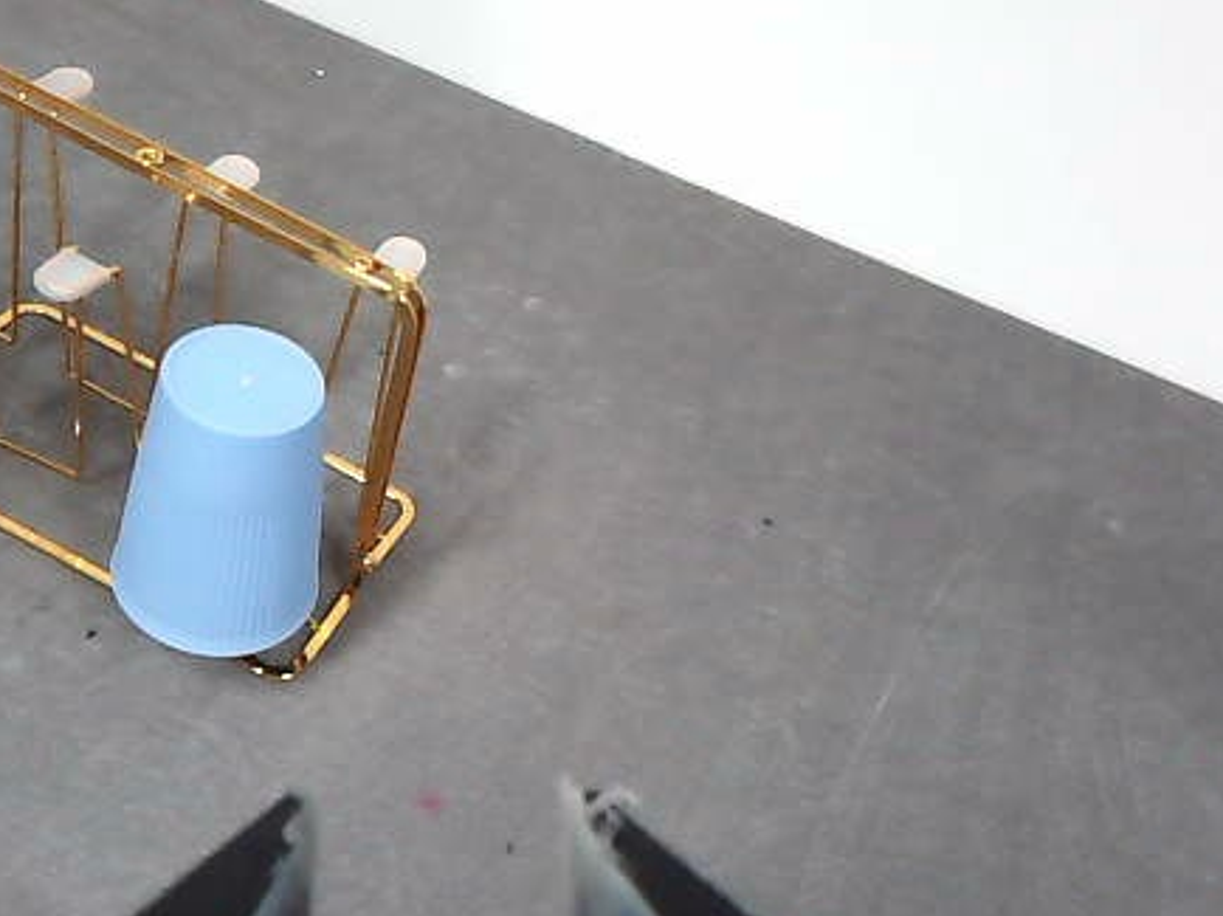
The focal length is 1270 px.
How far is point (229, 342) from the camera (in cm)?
44.0
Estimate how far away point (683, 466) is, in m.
0.673
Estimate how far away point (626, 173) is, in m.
0.838
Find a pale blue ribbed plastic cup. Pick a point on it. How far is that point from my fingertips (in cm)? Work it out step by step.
Where the fingertips would meet: pixel (461, 824), depth: about 13.4 cm
Pale blue ribbed plastic cup: pixel (218, 553), depth: about 45.2 cm
Ahead = object depth - fingertip depth = 45.2 - 13.4 = 31.8 cm
Right of the fingertips: about -8.7 cm
Down from the fingertips: about -3.5 cm
Distance = sqrt(ahead^2 + right^2 + down^2) = sqrt(31.8^2 + (-8.7)^2 + (-3.5)^2) = 33.2 cm
